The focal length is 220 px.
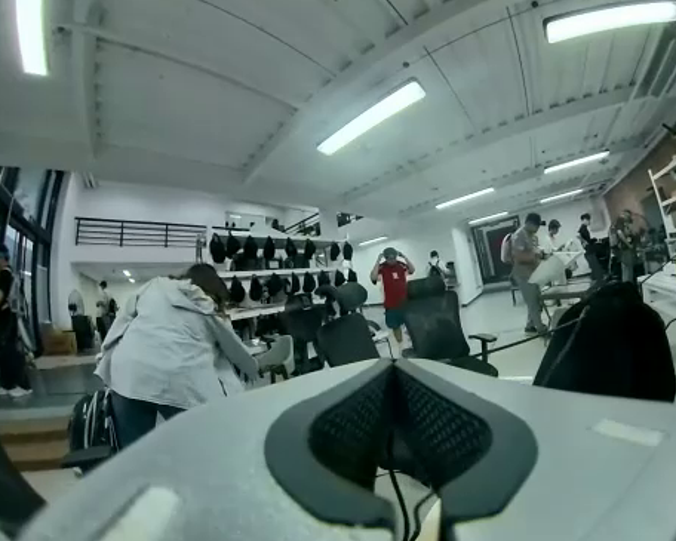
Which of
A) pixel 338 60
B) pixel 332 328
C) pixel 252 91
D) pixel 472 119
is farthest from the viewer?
pixel 472 119

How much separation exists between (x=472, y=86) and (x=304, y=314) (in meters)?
2.81

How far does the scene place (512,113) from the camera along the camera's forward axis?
173.6 centimetres

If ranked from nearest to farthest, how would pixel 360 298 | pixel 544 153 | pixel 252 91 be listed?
pixel 360 298
pixel 252 91
pixel 544 153

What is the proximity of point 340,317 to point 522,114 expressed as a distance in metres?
3.08

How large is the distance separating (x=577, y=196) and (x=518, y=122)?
10.453ft

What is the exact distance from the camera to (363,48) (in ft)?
3.99

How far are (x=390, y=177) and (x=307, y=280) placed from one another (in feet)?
6.90

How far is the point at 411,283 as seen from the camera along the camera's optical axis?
1.80 metres

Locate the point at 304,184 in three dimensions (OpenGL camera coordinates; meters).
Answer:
(-0.580, 1.400, -3.567)

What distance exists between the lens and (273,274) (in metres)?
2.52

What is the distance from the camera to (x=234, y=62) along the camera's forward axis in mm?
1280

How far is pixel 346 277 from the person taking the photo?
10.771ft

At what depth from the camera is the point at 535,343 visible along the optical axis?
2017mm

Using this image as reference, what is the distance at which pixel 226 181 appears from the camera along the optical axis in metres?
2.82

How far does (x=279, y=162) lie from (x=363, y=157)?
1150 millimetres

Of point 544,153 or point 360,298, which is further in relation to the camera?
point 544,153

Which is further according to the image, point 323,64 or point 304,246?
point 304,246

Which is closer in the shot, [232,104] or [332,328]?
[332,328]

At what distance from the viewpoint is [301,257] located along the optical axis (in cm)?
289.2

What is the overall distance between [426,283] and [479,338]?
24.48 inches

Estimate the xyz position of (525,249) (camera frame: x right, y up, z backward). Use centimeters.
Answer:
(227.7, 21.9, -213.1)

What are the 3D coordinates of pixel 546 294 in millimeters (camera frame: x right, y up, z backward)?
(2259, -322, -1811)
